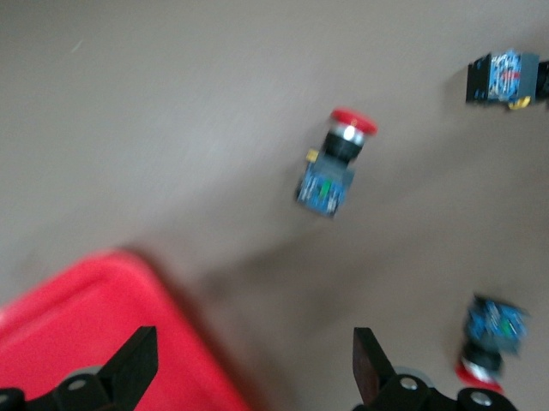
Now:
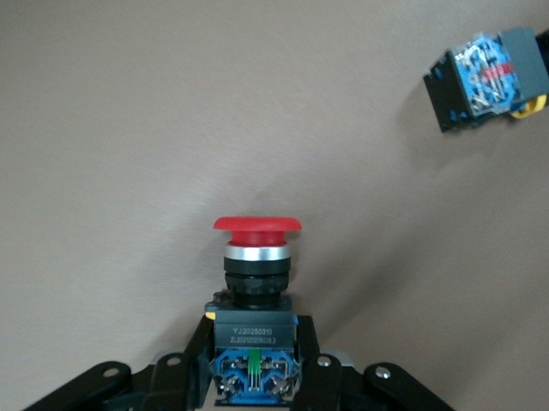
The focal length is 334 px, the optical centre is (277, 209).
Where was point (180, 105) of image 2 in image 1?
[320, 33]
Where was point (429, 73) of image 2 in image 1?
[473, 63]
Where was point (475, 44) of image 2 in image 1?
[506, 54]
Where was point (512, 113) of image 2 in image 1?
[509, 104]
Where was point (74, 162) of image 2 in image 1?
[246, 47]
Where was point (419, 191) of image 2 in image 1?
[439, 133]
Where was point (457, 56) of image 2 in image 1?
[493, 59]
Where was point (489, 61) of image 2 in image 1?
[509, 68]
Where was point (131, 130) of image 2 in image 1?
[286, 39]
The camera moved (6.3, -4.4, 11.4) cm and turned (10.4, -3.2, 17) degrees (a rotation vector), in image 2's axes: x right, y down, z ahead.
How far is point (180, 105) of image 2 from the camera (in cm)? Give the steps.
In image 1: (320, 33)
Lens distortion: small
With the camera's turn undone = (320, 33) rotated by (-10.4, 3.2, -17) degrees = (294, 96)
Parallax in x = 294 - 180 = 114 px
Pixels from centre = 294 - 277 = 17 px
Depth = (focal length · move right - pixels from centre · move ahead) / parallax = (334 · 6.3 - 17 · 11.4) / 114 = (2104.2 - 193.8) / 114 = 1910.4 / 114 = 16.8 cm
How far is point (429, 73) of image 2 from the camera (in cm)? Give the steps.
In image 1: (473, 63)
Lens distortion: small
With the camera's turn undone = (473, 63) rotated by (-10.4, 3.2, -17) degrees = (442, 77)
Parallax in x = 442 - 429 = 13 px
Pixels from centre = 442 - 277 = 165 px
Depth = (focal length · move right - pixels from centre · move ahead) / parallax = (334 · 6.3 - 165 · 11.4) / 13 = (2104.2 - 1881) / 13 = 223.2 / 13 = 17.2 cm
